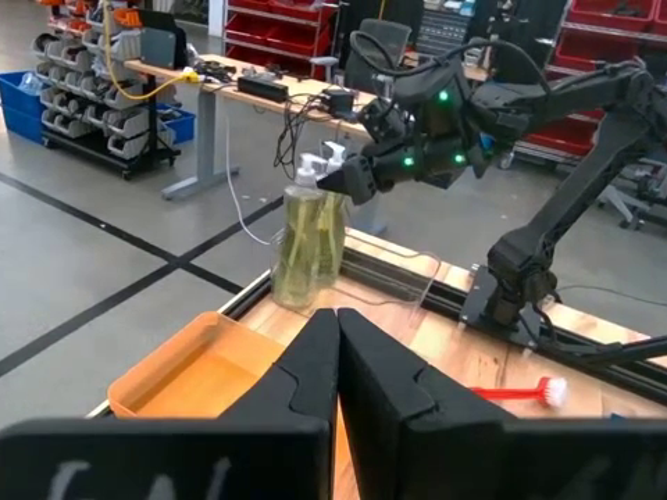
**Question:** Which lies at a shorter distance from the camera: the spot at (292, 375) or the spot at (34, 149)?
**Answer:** the spot at (292, 375)

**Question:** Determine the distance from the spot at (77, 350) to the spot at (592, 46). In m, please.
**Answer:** 4.42 meters

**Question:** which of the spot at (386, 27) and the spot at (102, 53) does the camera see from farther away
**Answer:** the spot at (386, 27)

